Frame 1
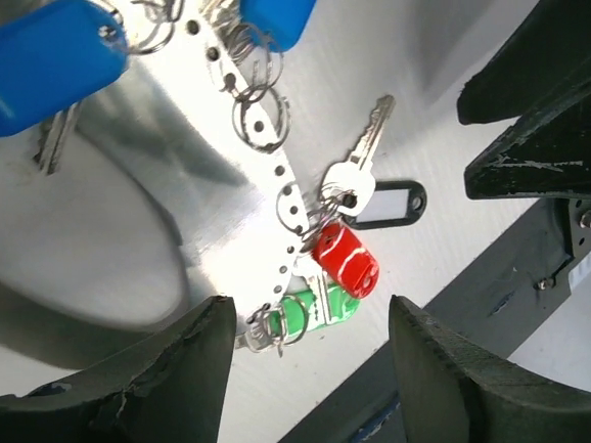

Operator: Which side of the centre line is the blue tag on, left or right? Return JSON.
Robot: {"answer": "left"}
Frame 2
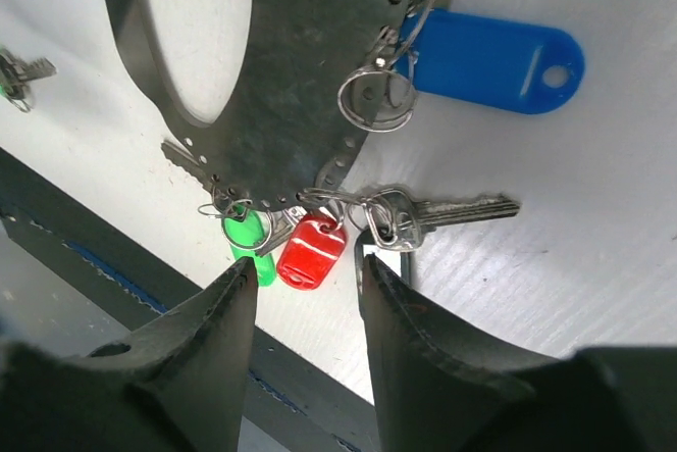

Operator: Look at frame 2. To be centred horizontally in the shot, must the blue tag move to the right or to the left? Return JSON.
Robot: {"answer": "left"}
